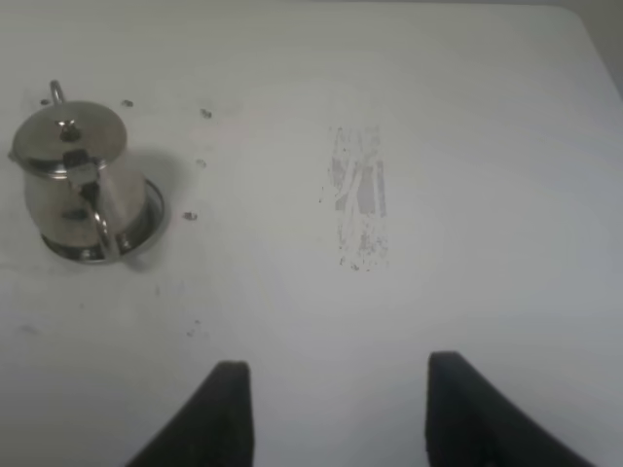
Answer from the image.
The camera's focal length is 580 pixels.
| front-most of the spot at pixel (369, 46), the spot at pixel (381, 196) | the spot at pixel (381, 196) |
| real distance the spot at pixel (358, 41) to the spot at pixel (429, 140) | 17.7cm |
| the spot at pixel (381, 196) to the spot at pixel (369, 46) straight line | 23.0cm |
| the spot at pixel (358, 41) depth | 65.4cm |
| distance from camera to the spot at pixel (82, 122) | 39.9cm |
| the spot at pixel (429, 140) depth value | 54.5cm |
